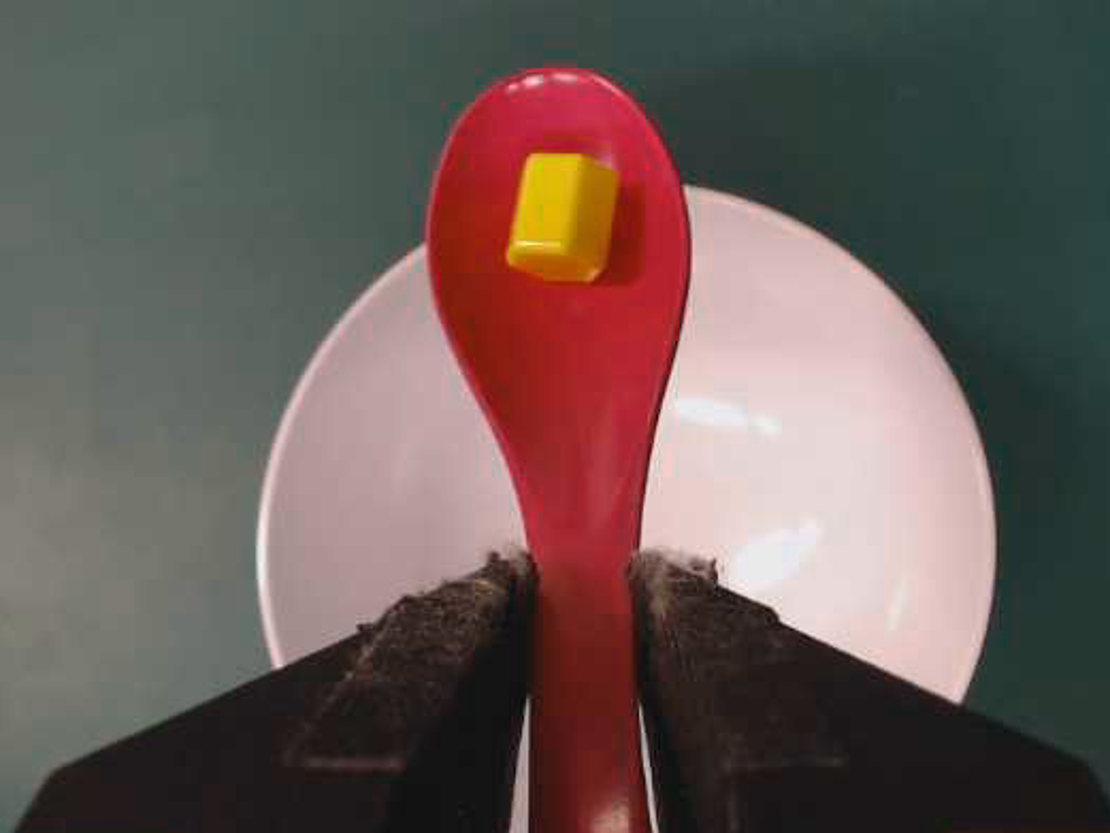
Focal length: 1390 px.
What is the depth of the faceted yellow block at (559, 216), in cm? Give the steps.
True size ≈ 1.2 cm
Edges: (517, 210), (612, 224)
Size in pixels = √((612 - 517)² + (224 - 210)²) = 96 px
Depth = focal length · true size / size in pixels = 1390 · 1.2 / 96 = 17.4 cm
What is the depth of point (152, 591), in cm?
36.3
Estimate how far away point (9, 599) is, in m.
0.368
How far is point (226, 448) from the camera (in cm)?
36.5
